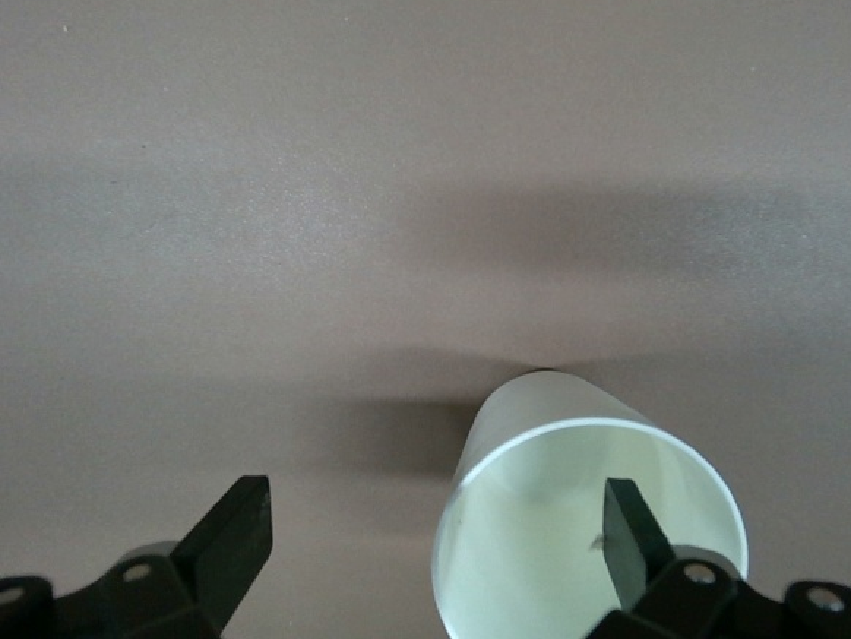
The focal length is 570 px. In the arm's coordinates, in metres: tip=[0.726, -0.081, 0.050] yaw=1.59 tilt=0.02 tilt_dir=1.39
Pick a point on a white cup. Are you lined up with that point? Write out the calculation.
White cup: at (518, 559)
Going straight down, the gripper lands at: (436, 508)
Error right in the picture ≈ 0.024 m
Error up in the picture ≈ -0.026 m
Picture right, in the arm's axes = (cos(yaw), sin(yaw)) = (cos(1.59), sin(1.59)) = (-0.019, 1.000)
Picture up, in the arm's axes = (-sin(yaw), cos(yaw)) = (-1.000, -0.019)
Move = error right × picture right + error up × picture up = 0.024 × (-0.019, 1.000) + (-0.026) × (-1.000, -0.019) = (0.026, 0.024) m
Goal = tip + move = (0.726, -0.081) + (0.026, 0.024) = (0.752, -0.057) m
Distance to move = √(0.026² + 0.024²) = 0.035 m
Lined up (within 0.02 m)? 0.035 ≥ 0.02, so no
